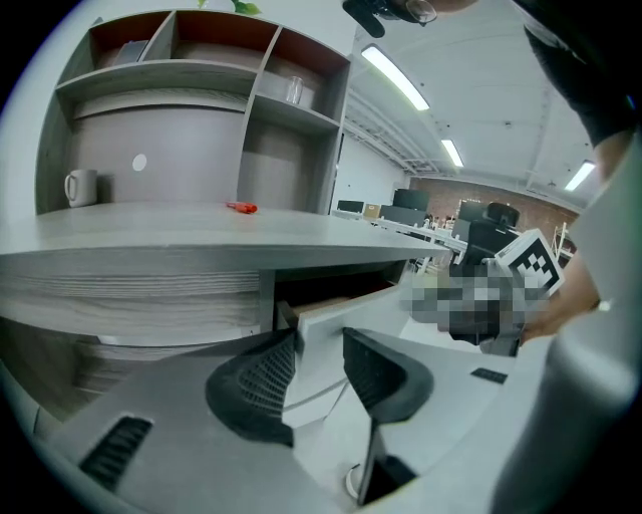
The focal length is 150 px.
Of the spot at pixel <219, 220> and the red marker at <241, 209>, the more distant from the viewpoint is the red marker at <241, 209>.
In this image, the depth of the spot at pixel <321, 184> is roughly 44.9 cm.
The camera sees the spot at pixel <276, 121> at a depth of 34.7 cm.
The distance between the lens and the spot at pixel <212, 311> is 9.2 cm.
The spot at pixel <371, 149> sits 342.4 cm from the camera.
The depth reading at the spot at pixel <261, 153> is 38.6 cm.
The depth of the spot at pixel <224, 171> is 35.5 cm.
